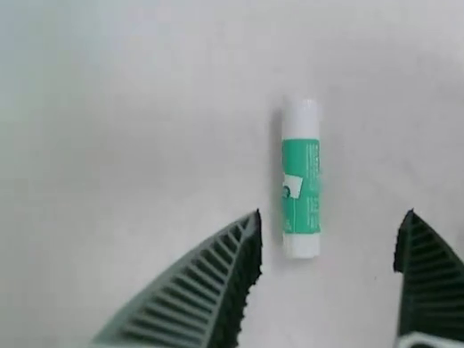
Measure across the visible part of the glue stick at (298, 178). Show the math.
True size ≈ 1.9 cm
Endpoints: (283, 179), (318, 178)
Size in the image = √((318 − 283)² + (179 − 178)²) = 35 px
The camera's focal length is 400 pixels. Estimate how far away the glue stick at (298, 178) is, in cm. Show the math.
Distance = focal length × true size ÷ size in the image = 400 × 1.9 ÷ 35 = 21.7 cm
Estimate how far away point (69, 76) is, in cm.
23.3
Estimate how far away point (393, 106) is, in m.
0.22
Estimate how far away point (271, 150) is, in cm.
22.6
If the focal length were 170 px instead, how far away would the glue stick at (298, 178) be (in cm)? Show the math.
Distance = focal length × true size ÷ size in the image = 170 × 1.9 ÷ 35 = 9.2 cm
